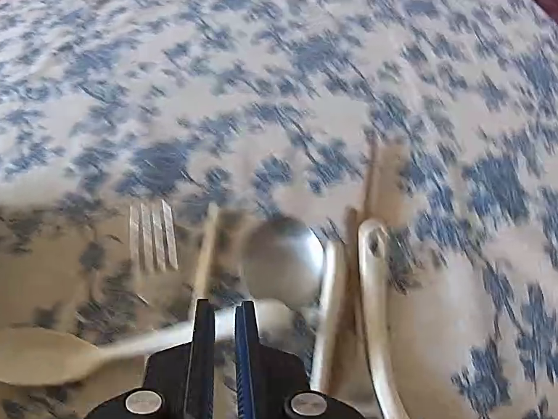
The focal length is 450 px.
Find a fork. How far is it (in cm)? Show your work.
Position in the image: (151, 221)
Edge pixels: (130, 254), (176, 250)
Apparent size = √((176 − 130)² + (254 − 250)²) = 46 px
Real size ≈ 2.8 cm
Depth = focal length × real size / apparent size = 450 × 2.8 / 46 = 27.4 cm
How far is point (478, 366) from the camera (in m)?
0.179
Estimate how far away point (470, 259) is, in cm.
22.2
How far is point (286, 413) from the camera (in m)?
0.076
